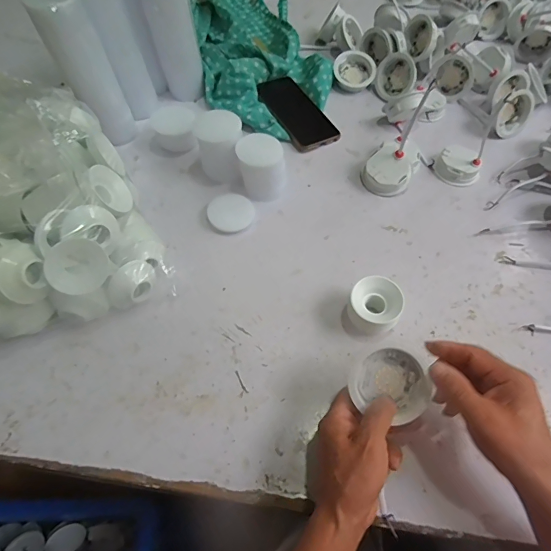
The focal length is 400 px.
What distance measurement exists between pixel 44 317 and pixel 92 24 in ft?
1.148

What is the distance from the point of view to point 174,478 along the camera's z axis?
37.6 cm

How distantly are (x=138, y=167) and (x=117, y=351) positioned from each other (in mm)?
282

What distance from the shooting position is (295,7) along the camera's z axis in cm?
82.0

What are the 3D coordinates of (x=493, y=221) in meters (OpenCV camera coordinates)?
(0.300, -0.073, 0.530)

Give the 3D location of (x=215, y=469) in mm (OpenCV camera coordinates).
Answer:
(-56, 183, 381)

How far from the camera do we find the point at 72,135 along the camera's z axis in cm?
45.3

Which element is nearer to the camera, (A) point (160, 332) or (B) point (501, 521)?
(B) point (501, 521)

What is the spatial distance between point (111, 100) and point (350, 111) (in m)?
0.364

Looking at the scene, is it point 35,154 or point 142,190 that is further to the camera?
point 142,190

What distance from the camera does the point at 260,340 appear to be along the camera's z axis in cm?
44.7

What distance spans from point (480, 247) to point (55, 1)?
1.887ft

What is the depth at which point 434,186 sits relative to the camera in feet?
1.866

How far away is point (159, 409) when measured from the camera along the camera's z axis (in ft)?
1.347

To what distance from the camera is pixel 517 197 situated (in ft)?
1.840

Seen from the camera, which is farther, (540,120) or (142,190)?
(540,120)

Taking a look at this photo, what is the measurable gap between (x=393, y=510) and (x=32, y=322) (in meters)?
0.399

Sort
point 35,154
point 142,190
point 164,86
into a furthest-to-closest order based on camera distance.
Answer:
point 164,86, point 142,190, point 35,154

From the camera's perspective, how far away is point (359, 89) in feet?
2.236

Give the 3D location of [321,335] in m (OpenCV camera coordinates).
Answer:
(0.053, 0.068, 0.452)

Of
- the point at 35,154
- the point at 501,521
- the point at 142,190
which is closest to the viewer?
the point at 501,521

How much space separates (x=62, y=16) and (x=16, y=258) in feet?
0.907

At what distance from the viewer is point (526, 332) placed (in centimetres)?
44.7
